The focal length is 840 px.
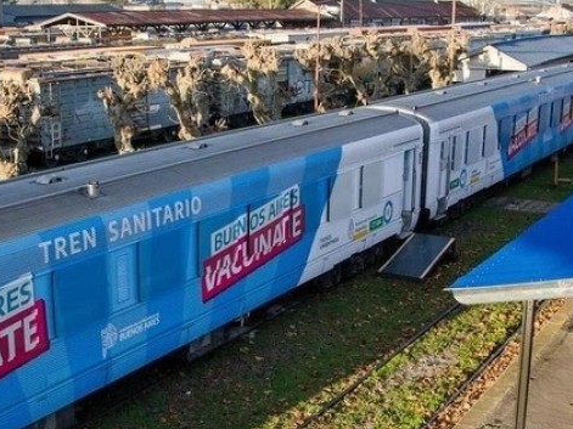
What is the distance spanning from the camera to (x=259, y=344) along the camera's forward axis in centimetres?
1479

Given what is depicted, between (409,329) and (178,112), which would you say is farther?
(178,112)

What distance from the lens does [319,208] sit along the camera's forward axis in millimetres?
15921

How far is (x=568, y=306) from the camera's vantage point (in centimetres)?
1683

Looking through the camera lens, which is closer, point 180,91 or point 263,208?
point 263,208

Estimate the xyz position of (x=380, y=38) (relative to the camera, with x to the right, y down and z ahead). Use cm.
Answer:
(535, -1011, 4837)

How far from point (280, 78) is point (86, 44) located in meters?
19.6

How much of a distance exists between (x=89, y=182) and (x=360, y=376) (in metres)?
5.35

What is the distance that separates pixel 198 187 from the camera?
12927 millimetres

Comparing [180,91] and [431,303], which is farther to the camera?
[180,91]

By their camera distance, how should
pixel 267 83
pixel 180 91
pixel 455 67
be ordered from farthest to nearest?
pixel 455 67, pixel 267 83, pixel 180 91

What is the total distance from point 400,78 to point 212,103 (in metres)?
12.8

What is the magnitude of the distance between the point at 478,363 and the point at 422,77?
104 ft

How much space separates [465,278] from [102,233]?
15.7ft

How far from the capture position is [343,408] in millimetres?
12550

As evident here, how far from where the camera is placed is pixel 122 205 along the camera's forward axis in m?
11.6

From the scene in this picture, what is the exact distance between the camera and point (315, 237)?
1595cm

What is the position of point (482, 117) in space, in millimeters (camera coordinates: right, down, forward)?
(5285, -2634, 22995)

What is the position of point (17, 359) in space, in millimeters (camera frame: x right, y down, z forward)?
(-3266, 1760, 10011)

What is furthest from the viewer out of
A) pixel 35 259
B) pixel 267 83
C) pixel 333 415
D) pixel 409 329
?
pixel 267 83

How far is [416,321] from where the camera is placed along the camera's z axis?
16204mm

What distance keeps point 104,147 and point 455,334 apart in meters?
22.3

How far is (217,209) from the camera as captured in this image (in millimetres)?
13216
